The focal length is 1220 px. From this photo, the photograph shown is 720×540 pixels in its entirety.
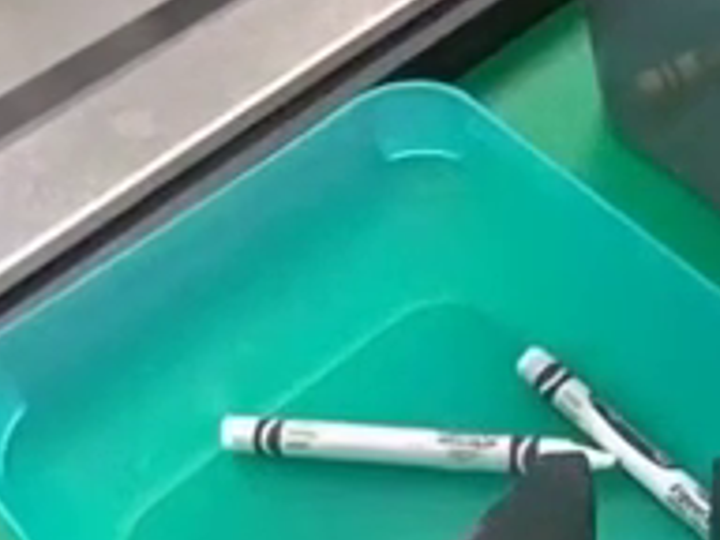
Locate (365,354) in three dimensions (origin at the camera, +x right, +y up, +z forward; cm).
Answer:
(0.2, -2.1, 30.8)

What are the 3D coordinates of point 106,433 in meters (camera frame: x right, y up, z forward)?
(-0.055, -0.037, 0.281)

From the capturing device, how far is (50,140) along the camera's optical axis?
1.660 metres

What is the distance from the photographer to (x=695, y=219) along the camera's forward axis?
32.4cm

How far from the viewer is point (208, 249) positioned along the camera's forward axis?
0.880 ft

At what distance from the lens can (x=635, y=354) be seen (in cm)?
27.1

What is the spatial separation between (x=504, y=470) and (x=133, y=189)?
0.422 ft

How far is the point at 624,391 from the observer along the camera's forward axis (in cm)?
28.0

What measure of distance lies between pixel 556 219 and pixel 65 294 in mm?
102

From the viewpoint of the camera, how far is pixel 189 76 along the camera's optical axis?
169.9cm

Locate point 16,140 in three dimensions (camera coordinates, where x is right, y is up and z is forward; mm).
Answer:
(-439, 168, 1672)

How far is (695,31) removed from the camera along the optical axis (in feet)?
0.907

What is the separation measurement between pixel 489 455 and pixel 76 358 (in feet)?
0.303

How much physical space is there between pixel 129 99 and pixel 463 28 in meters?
1.379

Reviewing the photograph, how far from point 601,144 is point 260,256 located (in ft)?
0.386

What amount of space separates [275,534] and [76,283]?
0.075 metres

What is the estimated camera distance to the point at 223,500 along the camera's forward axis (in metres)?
0.292

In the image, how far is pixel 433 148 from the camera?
280 millimetres
